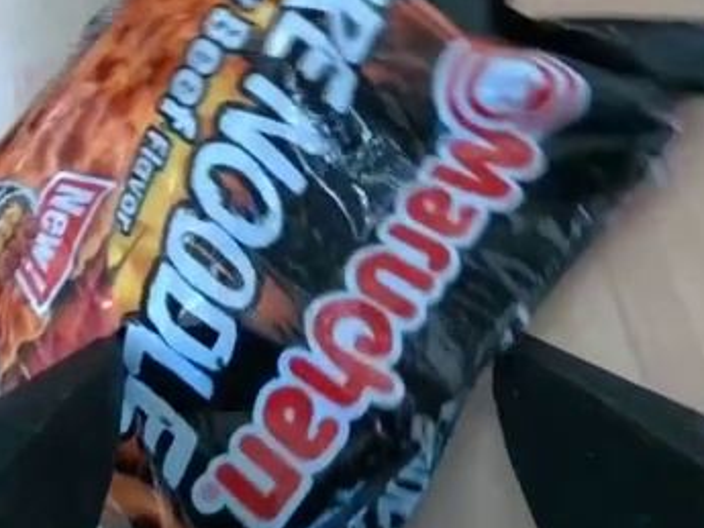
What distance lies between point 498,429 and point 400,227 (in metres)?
0.038

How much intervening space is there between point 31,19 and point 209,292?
0.447 feet

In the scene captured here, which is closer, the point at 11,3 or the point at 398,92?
the point at 398,92

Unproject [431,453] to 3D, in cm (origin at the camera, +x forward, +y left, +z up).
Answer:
(10.0, -1.1, -2.8)

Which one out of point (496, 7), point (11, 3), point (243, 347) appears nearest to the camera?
point (243, 347)

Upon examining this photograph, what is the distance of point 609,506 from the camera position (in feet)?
0.280

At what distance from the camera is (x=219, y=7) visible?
11.2 cm

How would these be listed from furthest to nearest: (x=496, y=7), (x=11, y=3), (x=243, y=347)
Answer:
(x=11, y=3), (x=496, y=7), (x=243, y=347)

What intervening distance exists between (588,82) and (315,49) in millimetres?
44

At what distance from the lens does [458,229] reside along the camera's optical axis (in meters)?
0.105

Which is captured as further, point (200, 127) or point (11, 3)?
point (11, 3)

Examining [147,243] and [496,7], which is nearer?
[147,243]

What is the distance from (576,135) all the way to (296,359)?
0.058 meters

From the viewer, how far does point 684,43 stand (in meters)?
0.121

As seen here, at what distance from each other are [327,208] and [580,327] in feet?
0.158

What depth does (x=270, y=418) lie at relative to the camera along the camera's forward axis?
9.5 cm

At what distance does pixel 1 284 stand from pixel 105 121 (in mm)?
33

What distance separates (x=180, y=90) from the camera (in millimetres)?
106

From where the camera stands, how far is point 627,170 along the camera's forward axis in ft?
0.380

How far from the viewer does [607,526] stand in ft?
0.282

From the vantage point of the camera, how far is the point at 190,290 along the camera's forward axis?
9.6 centimetres

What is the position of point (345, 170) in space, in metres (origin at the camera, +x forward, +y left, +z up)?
(0.103, 0.001, 0.014)

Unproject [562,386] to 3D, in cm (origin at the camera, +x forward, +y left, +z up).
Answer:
(9.3, -2.7, -1.6)
